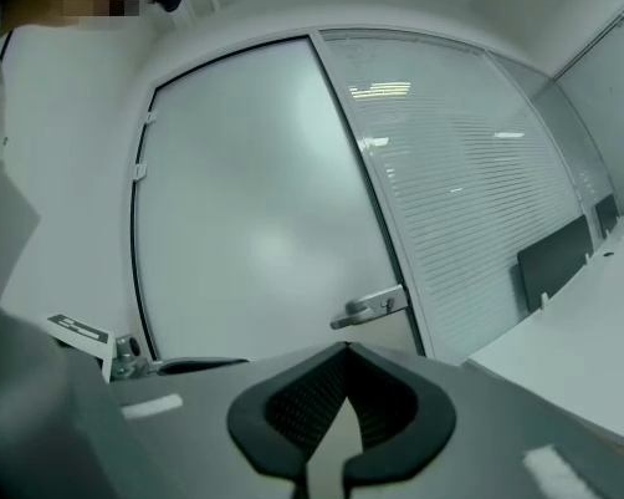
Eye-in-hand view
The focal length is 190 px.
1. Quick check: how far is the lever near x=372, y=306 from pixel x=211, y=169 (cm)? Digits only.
68.1
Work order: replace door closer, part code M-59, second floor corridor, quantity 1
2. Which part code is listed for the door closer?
M-59
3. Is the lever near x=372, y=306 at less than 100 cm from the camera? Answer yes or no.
Yes
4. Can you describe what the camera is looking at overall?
The view shows an indoor, office-like room with a frosted door and a glass panel with horizontal blinds beside it. A white desk surface with dark panels standing along it is on the right. Dark gripper fingers with a textured inside are at the bottom of the picture.
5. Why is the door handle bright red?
The door handle isn't red; it is a silvery metal colour.
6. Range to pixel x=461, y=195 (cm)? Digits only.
49.4
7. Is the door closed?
Yes, the door looks closed in its frame.
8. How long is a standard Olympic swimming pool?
50 metres
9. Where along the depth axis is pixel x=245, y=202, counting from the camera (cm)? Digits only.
57.5
